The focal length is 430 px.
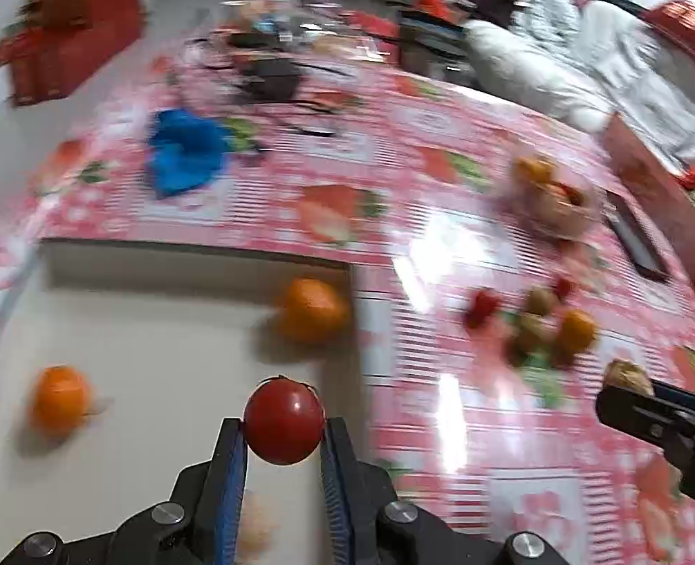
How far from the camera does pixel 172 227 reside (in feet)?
0.977

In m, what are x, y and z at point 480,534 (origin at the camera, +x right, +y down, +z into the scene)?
(0.076, 0.129, 0.188)

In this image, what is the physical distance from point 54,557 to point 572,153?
73.4cm

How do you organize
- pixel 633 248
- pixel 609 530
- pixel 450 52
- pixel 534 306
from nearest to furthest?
pixel 609 530 < pixel 534 306 < pixel 633 248 < pixel 450 52

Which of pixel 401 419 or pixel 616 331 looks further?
pixel 616 331

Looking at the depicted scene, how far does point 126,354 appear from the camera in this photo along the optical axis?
0.215 metres

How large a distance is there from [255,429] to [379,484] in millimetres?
37

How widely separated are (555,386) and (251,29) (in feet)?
3.378

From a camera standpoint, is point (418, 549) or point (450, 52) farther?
point (450, 52)

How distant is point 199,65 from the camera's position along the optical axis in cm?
54.5

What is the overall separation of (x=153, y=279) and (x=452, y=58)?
2.875 feet

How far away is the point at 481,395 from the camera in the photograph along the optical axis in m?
0.250

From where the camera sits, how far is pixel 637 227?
46.4 centimetres

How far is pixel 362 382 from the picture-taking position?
0.206m

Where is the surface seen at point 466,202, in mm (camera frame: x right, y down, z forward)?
(117, -79, 400)

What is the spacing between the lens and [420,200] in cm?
38.1

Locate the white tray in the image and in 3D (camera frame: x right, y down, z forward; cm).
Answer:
(126,476), at (-10.4, 9.3, 16.8)

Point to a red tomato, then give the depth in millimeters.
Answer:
[283,429], 104 millimeters

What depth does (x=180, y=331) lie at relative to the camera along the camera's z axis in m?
0.233
